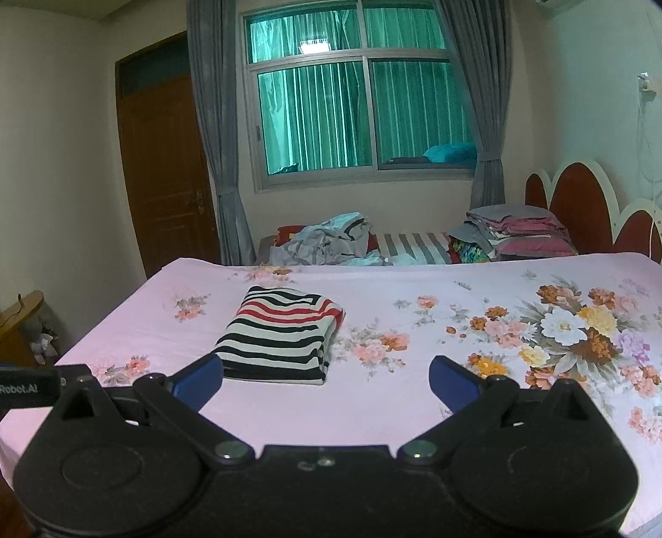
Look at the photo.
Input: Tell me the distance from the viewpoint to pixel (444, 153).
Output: about 211 cm
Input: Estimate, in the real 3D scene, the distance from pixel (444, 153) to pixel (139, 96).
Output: about 242 cm
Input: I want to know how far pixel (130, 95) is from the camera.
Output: about 195 cm
